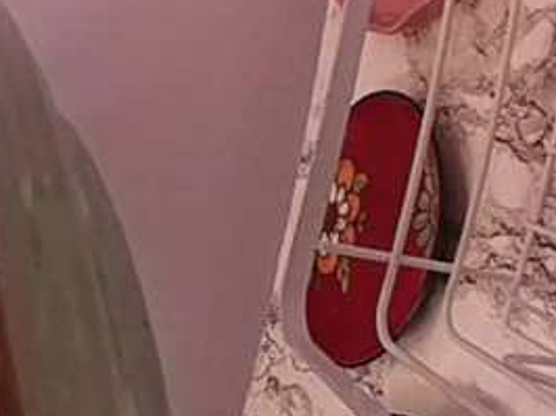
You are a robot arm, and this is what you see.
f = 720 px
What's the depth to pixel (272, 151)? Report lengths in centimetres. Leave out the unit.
62.8
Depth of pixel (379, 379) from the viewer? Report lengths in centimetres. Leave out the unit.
40.2
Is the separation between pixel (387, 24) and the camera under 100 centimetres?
yes
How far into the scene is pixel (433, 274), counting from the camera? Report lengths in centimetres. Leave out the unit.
37.1
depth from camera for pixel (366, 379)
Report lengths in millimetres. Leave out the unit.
412
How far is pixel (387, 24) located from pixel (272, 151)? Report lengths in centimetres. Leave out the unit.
21.7
